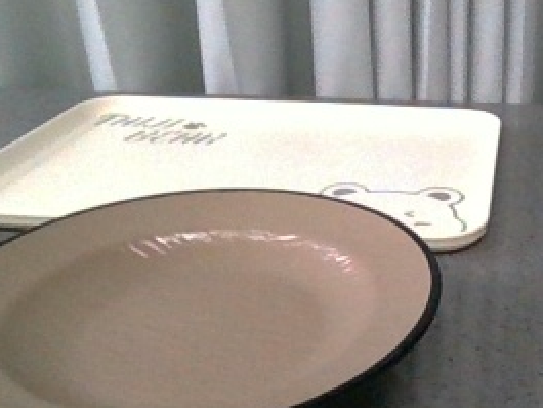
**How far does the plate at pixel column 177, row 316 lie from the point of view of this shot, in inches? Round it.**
16 inches

